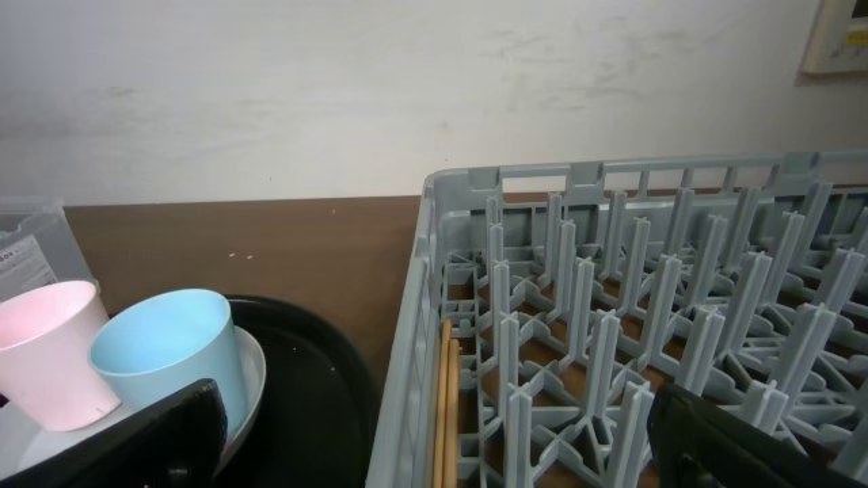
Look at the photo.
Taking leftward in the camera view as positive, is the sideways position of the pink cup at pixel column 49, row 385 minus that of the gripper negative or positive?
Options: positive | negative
positive
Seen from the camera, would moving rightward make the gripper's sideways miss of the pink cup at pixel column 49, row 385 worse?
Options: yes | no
yes
